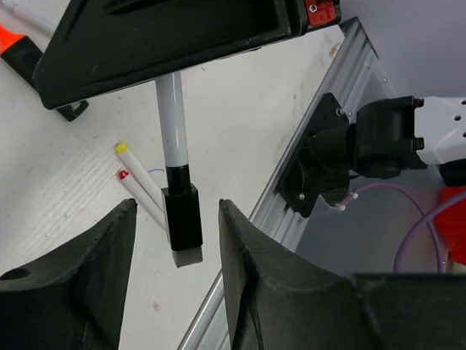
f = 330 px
1. Please report the distance between the fingertips and the highlighter. Measure in cm.
About 19.7 cm
2. Please report the distance between the fingertips and the thin white pen seen at (24, 14). Measure in cm.
About 22.7 cm
